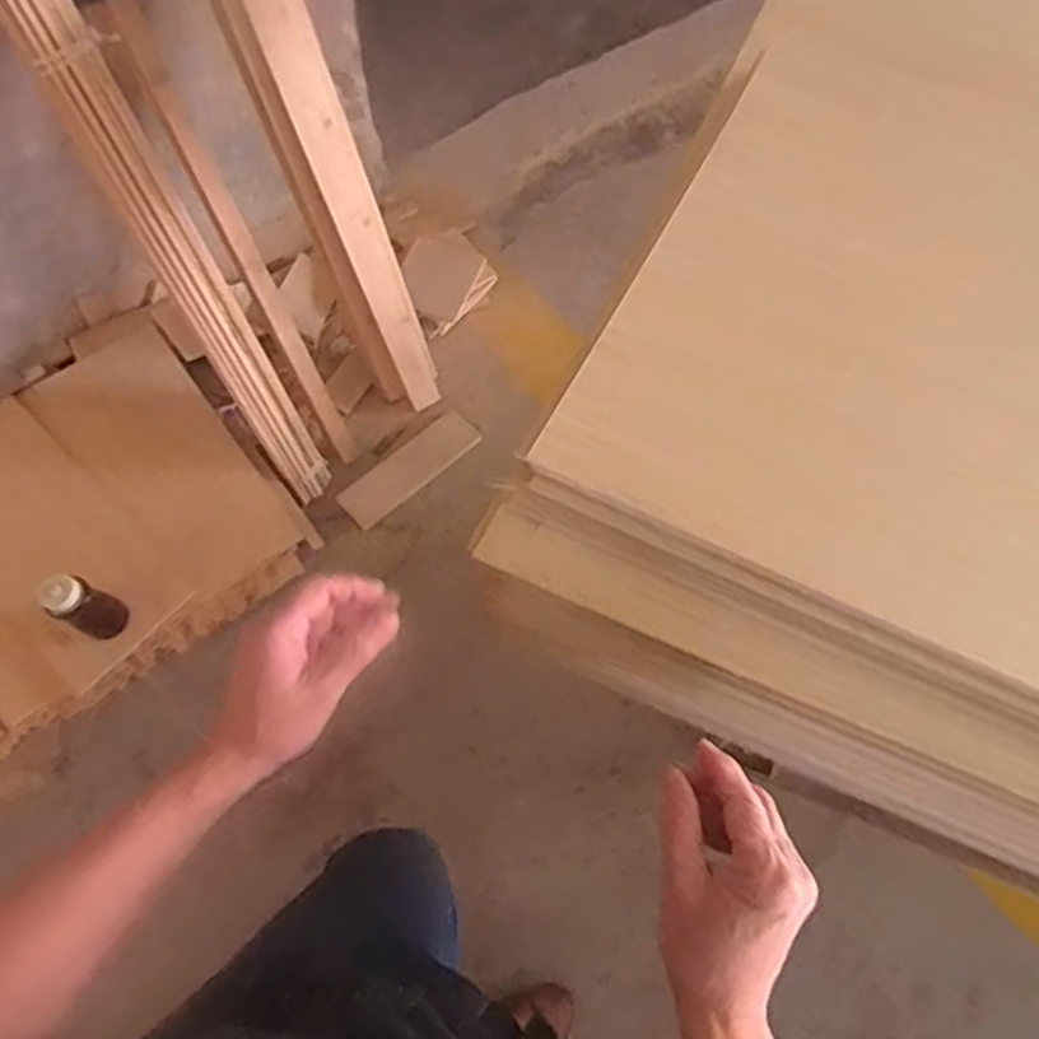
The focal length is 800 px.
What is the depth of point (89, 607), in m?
1.381
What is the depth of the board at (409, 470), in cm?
172.6
